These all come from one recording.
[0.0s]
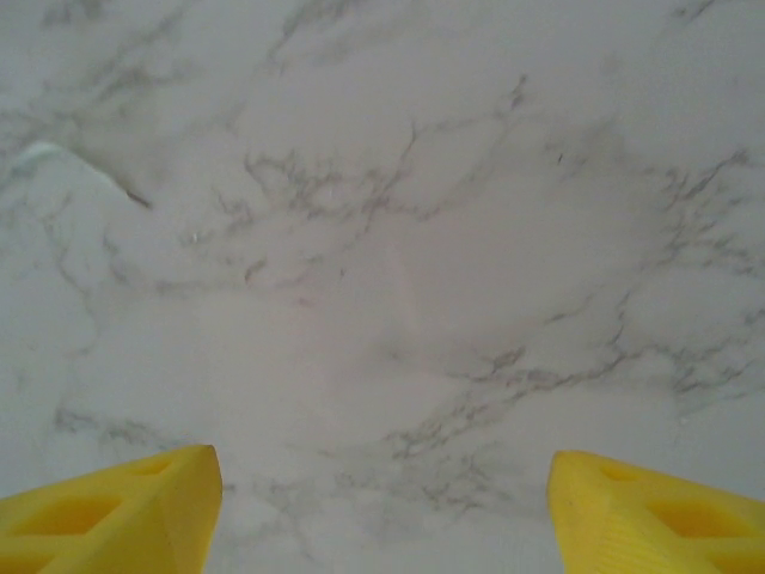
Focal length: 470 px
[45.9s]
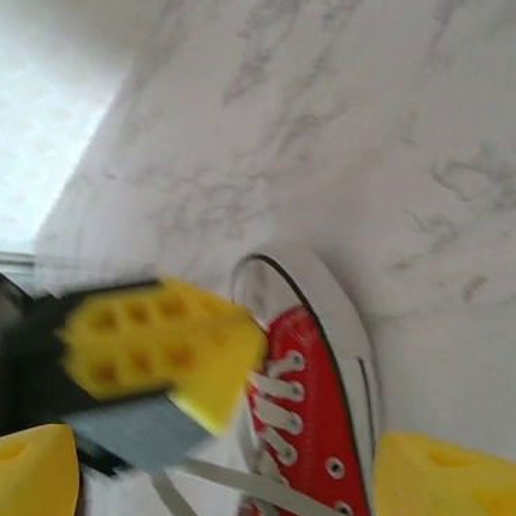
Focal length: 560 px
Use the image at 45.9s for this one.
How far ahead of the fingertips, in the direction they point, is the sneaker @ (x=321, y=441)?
5.3 in
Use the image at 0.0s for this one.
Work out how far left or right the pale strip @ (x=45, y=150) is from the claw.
Left 8.8 in
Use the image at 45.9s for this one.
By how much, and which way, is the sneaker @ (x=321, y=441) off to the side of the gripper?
Right 1.8 in
